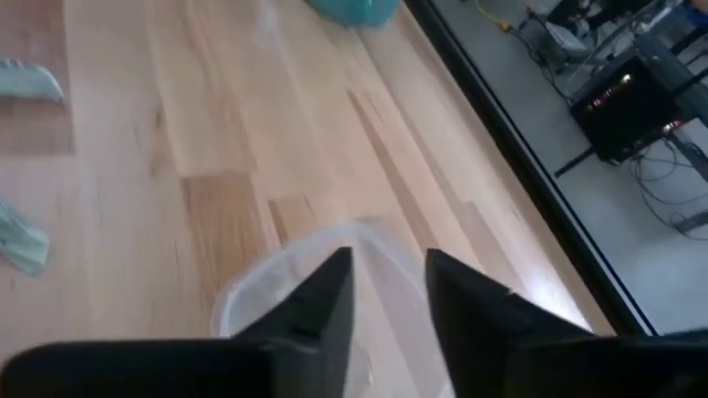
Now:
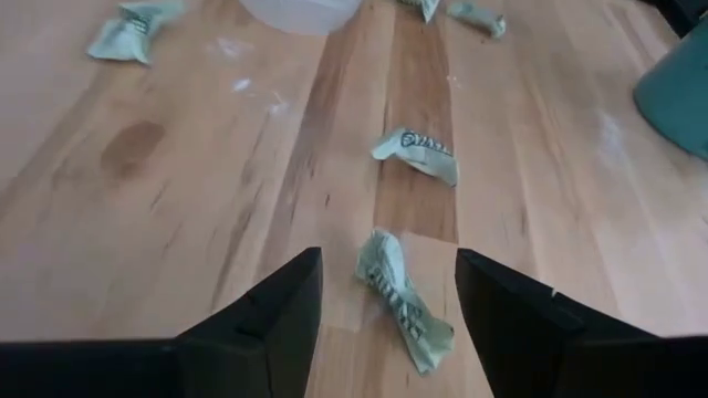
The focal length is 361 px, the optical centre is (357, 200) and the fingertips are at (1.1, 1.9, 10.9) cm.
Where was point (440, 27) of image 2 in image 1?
out of view
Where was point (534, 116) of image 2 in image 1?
[179, 13]
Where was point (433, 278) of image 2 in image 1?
[42, 190]
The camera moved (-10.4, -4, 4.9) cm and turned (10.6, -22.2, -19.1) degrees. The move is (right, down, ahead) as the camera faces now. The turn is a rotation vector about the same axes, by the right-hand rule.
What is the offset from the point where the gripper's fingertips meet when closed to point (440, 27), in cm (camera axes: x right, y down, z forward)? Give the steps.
In image 1: out of view, so can't triangulate
Estimated depth ≈ 28.6 cm
Right of the camera ≈ 6.7 cm
Down from the camera ≈ -13.9 cm
Offset = (right, down, depth) − fingertips = (6.7, -13.9, 28.6) − (1.1, 1.9, 10.9) = (5.6, -15.8, 17.7) cm
Would the fingertips close on that exact spot? no
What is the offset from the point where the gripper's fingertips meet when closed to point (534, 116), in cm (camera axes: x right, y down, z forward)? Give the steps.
In image 1: (179, 13)
Lens distortion: small
Without the rotation = (179, 13) rotated by (-10.6, 22.2, 19.1) degrees = (385, 82)
Disparity in x = 385 − 534 = -149 px
Pixels from centre = 385 − 357 = 28 px
Depth = (focal length × move right − pixels from centre × move ahead) / disparity = (361 × (-10.4) − 28 × 4.9) / (-149) = (-3754.4 − 137.2) / (-149) = -3891.6 / (-149) = 26.1 cm
Right of the camera = (x − centre x) × depth / focal length = (534 − 357) × 26.1 / 361 = 12.8 cm
Down from the camera = (y − centre y) × depth / focal length = (116 − 200) × 26.1 / 361 = -6.1 cm
Offset = (right, down, depth) − fingertips = (12.8, -6.1, 26.1) − (1.1, 1.9, 10.9) = (11.7, -8.0, 15.2) cm
Would the fingertips close on that exact spot? no
